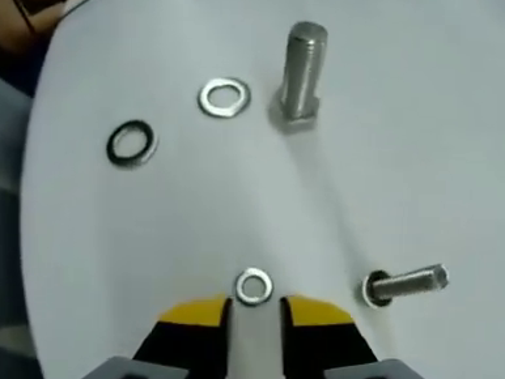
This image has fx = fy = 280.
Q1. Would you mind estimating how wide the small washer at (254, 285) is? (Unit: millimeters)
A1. 19 mm

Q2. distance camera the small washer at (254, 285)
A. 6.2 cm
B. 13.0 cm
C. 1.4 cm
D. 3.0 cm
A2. B

